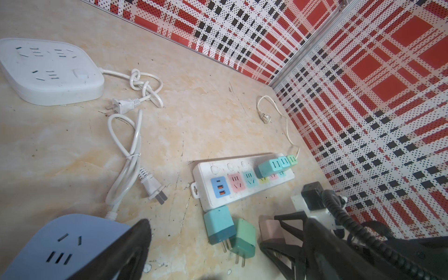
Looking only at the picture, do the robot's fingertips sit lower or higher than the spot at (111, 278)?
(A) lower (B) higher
B
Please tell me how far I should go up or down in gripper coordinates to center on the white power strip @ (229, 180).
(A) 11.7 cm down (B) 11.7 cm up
A
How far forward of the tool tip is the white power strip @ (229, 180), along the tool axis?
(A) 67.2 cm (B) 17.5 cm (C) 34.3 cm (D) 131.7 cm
B
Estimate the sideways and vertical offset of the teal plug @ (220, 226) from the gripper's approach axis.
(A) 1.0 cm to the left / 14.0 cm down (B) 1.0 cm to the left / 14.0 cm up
A
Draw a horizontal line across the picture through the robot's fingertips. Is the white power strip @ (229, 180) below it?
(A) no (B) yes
A
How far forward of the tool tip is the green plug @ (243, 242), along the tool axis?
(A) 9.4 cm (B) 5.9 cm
A
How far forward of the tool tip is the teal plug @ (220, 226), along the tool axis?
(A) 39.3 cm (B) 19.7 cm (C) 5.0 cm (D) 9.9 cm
D
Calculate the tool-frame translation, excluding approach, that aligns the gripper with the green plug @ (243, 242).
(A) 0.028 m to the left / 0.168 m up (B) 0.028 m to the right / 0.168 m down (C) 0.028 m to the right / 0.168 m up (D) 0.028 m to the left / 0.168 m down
B
